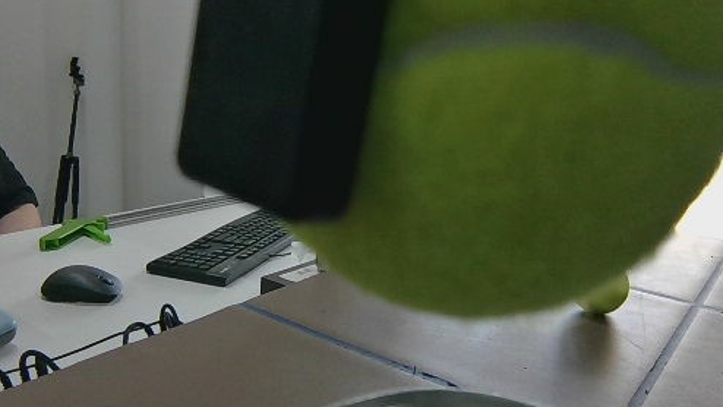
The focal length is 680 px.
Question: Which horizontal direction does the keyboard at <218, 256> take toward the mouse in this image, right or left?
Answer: left

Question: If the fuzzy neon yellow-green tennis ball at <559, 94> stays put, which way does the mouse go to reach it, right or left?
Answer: right

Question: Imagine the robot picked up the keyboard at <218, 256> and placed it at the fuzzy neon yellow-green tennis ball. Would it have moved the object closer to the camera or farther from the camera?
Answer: closer

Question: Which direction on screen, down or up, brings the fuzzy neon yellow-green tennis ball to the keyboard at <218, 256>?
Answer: down

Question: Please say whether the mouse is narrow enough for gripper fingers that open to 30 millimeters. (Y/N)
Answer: N

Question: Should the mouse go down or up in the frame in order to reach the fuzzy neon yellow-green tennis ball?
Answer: up

